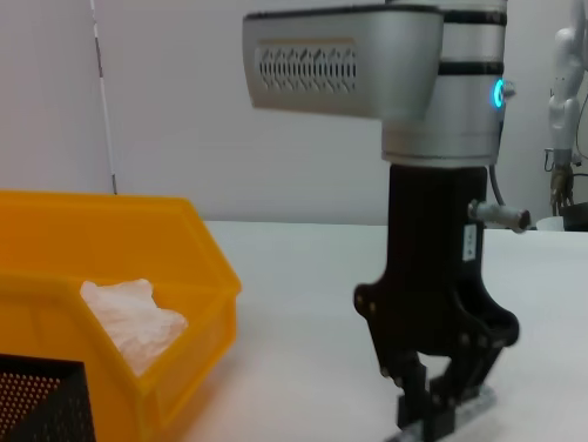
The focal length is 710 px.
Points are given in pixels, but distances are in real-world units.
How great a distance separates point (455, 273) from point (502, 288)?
30.2 cm

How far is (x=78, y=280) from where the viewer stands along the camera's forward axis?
51.4cm

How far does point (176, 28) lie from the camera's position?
2.575 ft

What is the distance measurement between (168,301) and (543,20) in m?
2.142

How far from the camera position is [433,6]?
29.1 cm

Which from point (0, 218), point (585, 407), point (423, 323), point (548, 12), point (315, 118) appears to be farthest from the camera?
point (548, 12)

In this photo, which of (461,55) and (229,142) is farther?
(229,142)

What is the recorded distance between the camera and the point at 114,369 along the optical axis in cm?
36.6

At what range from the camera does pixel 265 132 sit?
0.800 m

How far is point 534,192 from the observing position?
249.1 centimetres

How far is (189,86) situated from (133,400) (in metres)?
0.498

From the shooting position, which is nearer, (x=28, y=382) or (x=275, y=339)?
(x=28, y=382)

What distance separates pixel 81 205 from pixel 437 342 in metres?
0.274

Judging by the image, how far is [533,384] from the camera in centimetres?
47.0

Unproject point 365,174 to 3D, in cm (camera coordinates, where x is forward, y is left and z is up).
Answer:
(79.2, -8.0, 5.2)

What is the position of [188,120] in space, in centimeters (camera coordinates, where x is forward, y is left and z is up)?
(81.4, 12.1, 11.5)

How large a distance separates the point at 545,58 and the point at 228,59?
1837 mm

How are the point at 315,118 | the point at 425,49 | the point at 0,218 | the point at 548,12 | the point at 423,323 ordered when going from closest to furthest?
1. the point at 425,49
2. the point at 423,323
3. the point at 0,218
4. the point at 315,118
5. the point at 548,12

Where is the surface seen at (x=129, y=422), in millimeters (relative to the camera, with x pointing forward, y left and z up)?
(375, 85, -104)

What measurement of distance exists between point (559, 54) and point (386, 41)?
7.084 ft

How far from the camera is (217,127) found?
81.0cm

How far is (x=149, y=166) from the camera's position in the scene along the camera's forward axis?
33.11 inches
